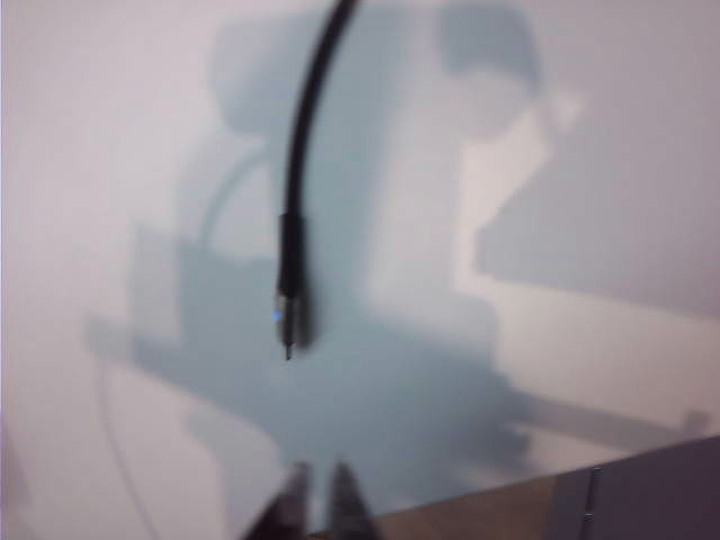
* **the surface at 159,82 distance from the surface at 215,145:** 1 inch.
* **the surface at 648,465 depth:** 6 inches.
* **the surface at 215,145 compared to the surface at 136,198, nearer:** The surface at 215,145.
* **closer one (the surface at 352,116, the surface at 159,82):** The surface at 352,116.
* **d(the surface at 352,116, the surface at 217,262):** 3 inches.
